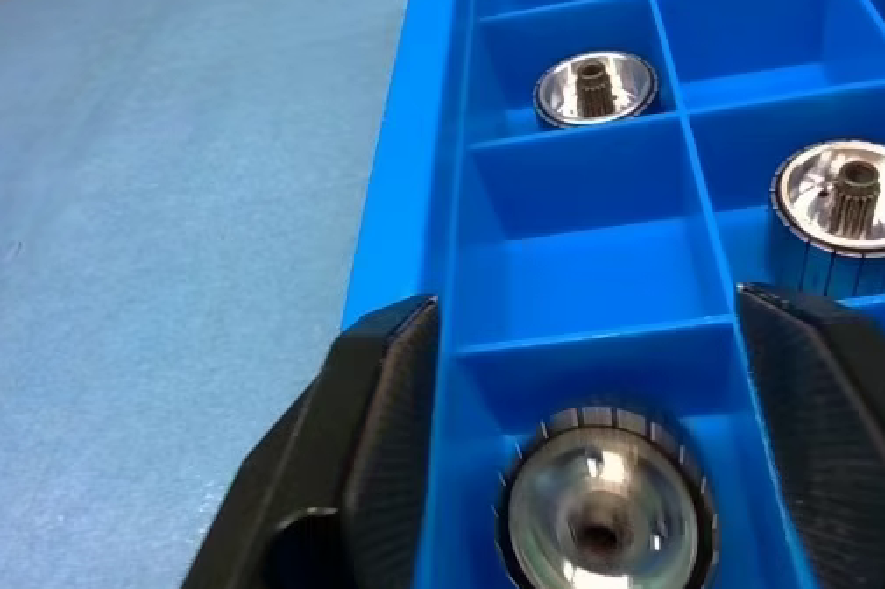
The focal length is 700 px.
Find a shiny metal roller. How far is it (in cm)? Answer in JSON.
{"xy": [605, 514], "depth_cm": 12.1}
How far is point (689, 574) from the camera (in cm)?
11.3
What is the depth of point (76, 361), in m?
0.21
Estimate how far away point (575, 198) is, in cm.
18.4
